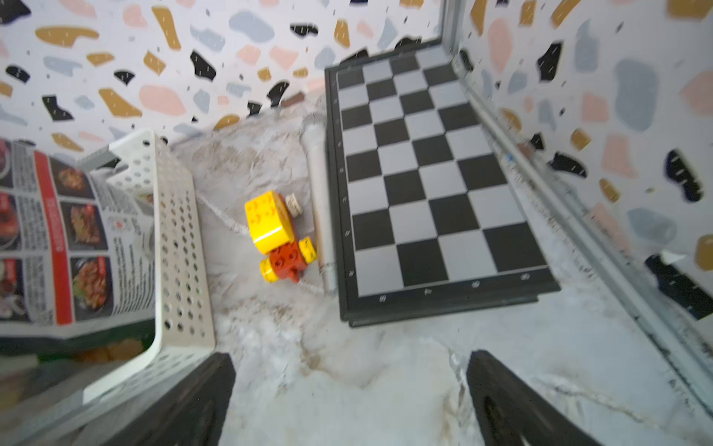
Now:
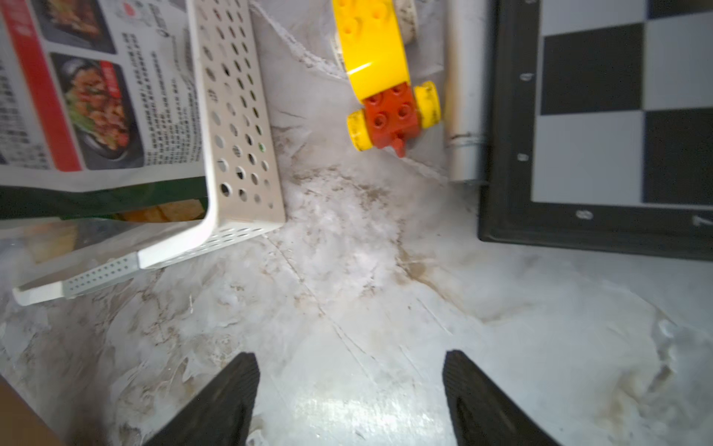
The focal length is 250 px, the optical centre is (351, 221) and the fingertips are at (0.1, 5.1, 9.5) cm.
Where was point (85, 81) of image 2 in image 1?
[86, 269]
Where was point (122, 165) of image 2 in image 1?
[98, 316]
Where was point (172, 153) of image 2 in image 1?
[131, 304]
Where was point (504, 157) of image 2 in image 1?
[342, 274]
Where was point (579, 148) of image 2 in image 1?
[374, 265]
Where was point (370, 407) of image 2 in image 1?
out of view
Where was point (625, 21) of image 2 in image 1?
[381, 207]
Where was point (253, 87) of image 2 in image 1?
[194, 250]
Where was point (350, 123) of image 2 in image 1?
[261, 266]
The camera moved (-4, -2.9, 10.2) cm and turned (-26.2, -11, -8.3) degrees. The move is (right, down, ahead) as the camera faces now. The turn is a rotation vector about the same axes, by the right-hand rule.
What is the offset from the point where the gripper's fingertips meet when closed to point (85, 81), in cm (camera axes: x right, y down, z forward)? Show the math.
In image 1: (86, 269)
Lens distortion: small
Corrected for the turn = (86, 269) rotated by (26.2, 11, 8.3) degrees = (166, 122)
Shift in x = 166 - 85 = 81 px
Pixels from centre = 166 - 351 = -185 px
Depth = (focal length * move right - pixels from centre * move ahead) / shift = (250 * (-4) - (-185) * 10.2) / 81 = (-1000 - (-1887)) / 81 = 887 / 81 = 11.0 cm
Right of the camera ~ -11.7 cm
Down from the camera ~ -5.8 cm
Offset = (right, down, depth) - fingertips = (-11.7, -5.8, 11.0) - (0.1, 5.1, 9.5) = (-11.8, -10.9, 1.5) cm
Would closing now pinch that exact spot? no
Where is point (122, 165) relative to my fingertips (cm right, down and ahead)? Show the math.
In image 1: (98, 316)
Lens distortion: small
Corrected for the turn = (98, 316) rotated by (26.2, 11, 8.3) degrees = (184, 165)
Shift in x = 184 - 122 = 62 px
Pixels from centre = 184 - 351 = -167 px
Depth = (focal length * move right - pixels from centre * move ahead) / shift = (250 * (-4) - (-167) * 10.2) / 62 = (-1000 - (-1703.4)) / 62 = 703.4 / 62 = 11.3 cm
Right of the camera = (x - centre x) * depth / focal length = (122 - 351) * 11.3 / 250 = -10.4 cm
Down from the camera = (y - centre y) * depth / focal length = (165 - 221) * 11.3 / 250 = -2.5 cm
Offset = (right, down, depth) - fingertips = (-10.4, -2.5, 11.3) - (0.1, 5.1, 9.5) = (-10.5, -7.6, 1.8) cm
Would closing now pinch that exact spot? no
